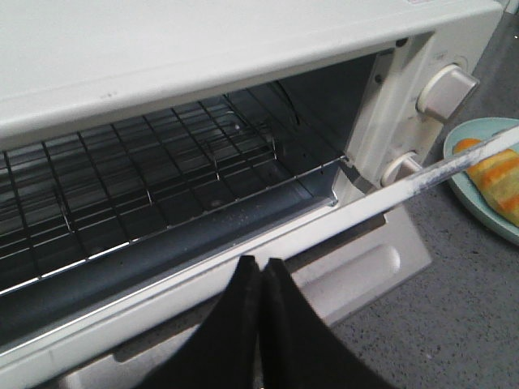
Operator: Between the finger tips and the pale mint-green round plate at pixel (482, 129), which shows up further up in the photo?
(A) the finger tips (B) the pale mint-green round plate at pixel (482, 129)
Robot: (B)
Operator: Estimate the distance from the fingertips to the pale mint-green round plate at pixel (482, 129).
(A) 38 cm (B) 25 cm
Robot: (A)
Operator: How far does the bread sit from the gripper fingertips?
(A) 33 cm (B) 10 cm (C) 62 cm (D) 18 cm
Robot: (A)
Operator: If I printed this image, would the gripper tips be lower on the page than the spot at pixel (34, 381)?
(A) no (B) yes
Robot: (A)
